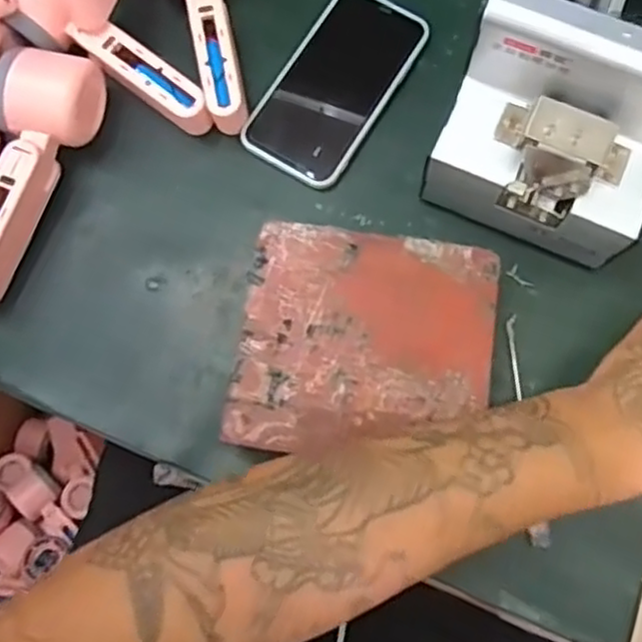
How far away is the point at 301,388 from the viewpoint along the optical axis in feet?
1.368

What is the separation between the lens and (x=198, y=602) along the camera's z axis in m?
0.317

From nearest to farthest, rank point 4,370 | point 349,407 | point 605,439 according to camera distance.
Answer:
point 605,439
point 349,407
point 4,370

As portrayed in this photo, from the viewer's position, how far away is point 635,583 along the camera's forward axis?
42.5 cm

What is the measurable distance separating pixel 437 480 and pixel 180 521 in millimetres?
116

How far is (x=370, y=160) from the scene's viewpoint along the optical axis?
0.484m

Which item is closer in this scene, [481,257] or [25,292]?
[481,257]

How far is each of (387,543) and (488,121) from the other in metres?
0.227

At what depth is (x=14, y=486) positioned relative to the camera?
1061mm

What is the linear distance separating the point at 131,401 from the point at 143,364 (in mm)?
24

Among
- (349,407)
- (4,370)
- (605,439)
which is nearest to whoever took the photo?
(605,439)

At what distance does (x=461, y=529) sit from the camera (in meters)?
0.338

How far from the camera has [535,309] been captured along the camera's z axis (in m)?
0.456

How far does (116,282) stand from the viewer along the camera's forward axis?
476 mm

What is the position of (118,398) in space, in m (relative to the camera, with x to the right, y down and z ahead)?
(-0.127, 0.046, 0.474)

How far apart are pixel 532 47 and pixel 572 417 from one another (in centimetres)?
18.6

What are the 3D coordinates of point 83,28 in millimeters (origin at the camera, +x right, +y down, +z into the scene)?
(-156, -192, 454)

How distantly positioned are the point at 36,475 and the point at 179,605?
2.641ft

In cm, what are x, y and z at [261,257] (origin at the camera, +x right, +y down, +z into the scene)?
(-3.5, -3.9, 42.8)

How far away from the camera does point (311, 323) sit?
0.422 m

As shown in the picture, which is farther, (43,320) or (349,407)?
(43,320)

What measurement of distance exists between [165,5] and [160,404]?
29.9 cm
